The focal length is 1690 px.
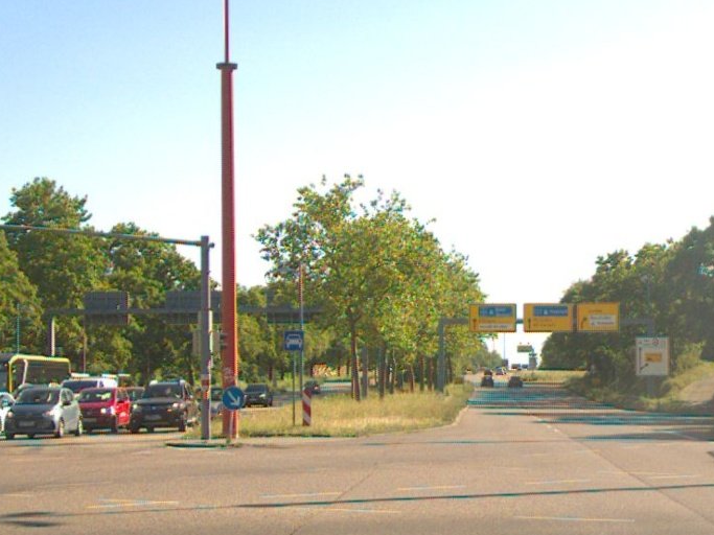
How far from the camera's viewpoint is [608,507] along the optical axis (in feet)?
70.3

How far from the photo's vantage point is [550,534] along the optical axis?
1761cm

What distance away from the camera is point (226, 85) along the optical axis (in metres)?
48.7

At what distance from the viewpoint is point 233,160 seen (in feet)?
160

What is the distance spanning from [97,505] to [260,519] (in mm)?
3133

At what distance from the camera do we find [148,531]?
18.1 m

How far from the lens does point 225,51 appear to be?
4880cm

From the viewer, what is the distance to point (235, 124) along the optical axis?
160 ft

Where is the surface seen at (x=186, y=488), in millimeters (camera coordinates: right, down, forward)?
(-2577, 3207, 25765)

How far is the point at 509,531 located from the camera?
58.8 ft

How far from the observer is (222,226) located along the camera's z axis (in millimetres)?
48483

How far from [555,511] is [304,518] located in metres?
3.27

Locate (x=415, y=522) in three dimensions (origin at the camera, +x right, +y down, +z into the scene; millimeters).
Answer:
(662, 2741, 18902)

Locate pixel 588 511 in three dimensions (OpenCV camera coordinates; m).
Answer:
(2.84, 2.86, 20.51)
